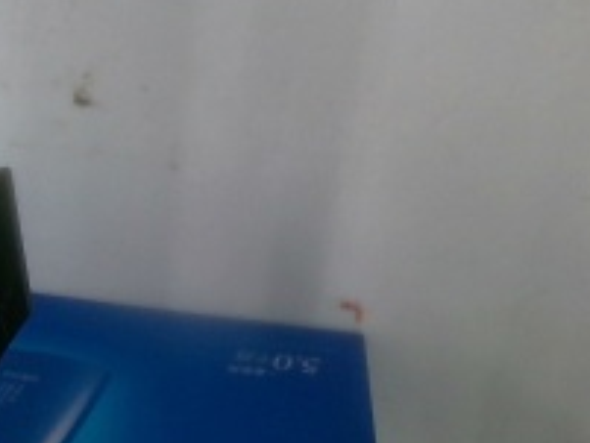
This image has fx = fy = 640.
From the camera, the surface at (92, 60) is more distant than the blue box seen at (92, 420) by 1.2 in.
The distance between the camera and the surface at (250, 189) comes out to 9.8 in.
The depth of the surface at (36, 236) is 10.2 in.
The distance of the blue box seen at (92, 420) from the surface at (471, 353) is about 6.1 in.
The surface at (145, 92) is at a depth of 9.3 in.
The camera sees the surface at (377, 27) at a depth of 8.9 in.
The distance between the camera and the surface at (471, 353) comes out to 10.8 in.
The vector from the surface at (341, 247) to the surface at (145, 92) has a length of 3.8 in.
